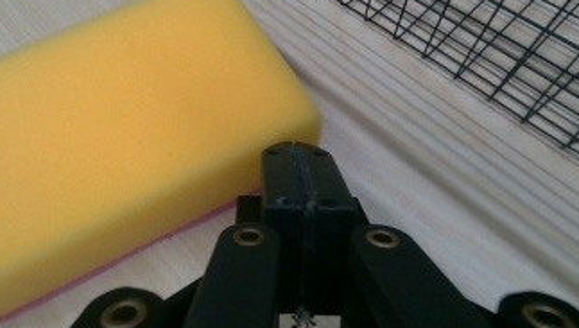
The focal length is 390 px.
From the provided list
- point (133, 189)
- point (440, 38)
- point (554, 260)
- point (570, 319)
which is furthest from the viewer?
point (440, 38)

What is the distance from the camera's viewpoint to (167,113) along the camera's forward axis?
0.10 meters

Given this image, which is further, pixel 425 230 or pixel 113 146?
pixel 425 230

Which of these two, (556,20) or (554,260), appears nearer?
(554,260)

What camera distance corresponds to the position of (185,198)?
0.10 m

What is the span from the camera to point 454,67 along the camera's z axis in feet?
0.47

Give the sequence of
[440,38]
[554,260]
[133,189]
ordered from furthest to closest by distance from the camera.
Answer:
[440,38] > [554,260] > [133,189]

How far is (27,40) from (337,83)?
13.1 centimetres

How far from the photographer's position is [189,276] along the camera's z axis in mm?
115

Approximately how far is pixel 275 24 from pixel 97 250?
10.6 centimetres

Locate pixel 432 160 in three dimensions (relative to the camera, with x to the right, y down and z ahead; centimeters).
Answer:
(4.6, -0.1, 13.0)

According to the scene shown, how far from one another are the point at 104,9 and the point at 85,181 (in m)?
0.10

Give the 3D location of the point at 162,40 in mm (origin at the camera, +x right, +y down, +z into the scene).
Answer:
(-39, -38, 115)

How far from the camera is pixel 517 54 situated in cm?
14.6

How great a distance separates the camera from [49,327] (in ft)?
0.36

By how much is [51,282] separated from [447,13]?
165mm

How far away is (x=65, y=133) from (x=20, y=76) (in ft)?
0.09

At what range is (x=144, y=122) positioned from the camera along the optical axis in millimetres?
103

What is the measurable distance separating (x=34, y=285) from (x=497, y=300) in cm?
12.5

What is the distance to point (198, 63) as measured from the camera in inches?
4.37

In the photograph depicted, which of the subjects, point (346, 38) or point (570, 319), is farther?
point (346, 38)

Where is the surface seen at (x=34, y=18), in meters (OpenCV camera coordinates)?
(-0.112, -0.064, 0.158)

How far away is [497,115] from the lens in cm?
13.7
